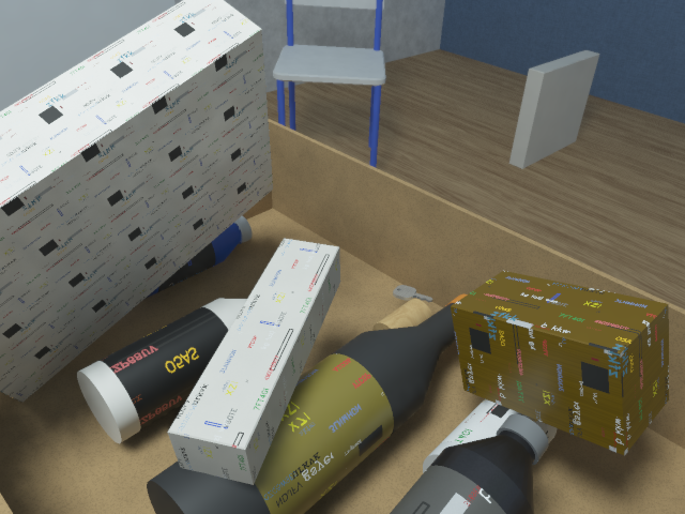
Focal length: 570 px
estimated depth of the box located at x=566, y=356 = 0.345 m
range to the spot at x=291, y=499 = 0.353 m
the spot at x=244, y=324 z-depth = 0.383 m
